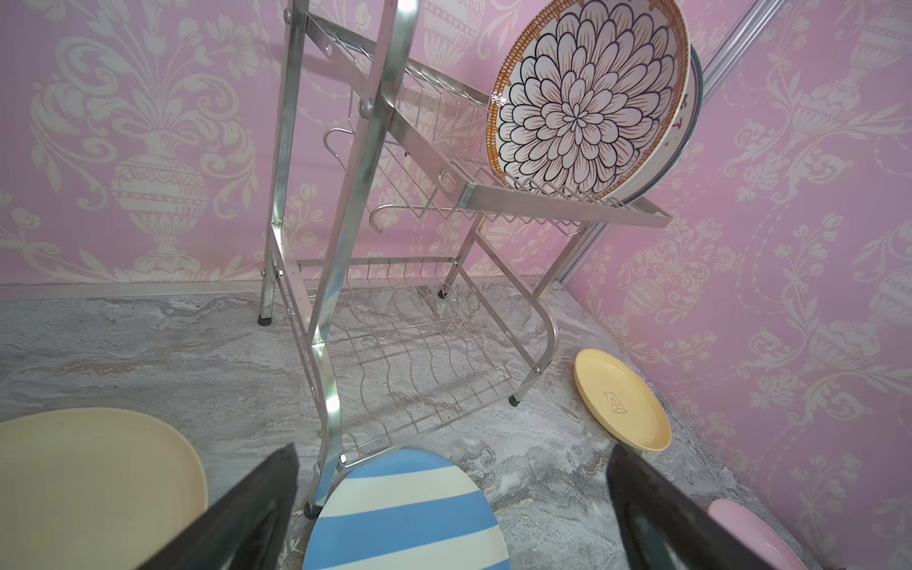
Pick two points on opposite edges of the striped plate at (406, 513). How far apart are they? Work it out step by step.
Physical span ~ 18.3 cm
Edges: (323, 509), (491, 509)
Apparent span = 491 - 323 = 168 px
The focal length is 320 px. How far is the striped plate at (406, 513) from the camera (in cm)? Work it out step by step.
Distance from the camera = focal length * physical span / apparent span = 320 * 18.3 / 168 = 34.9 cm
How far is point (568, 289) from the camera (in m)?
0.96
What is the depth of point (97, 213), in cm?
34.7
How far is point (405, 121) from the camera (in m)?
0.16
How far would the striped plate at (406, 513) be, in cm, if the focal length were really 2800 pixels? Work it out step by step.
Distance from the camera = focal length * physical span / apparent span = 2800 * 18.3 / 168 = 305.0 cm
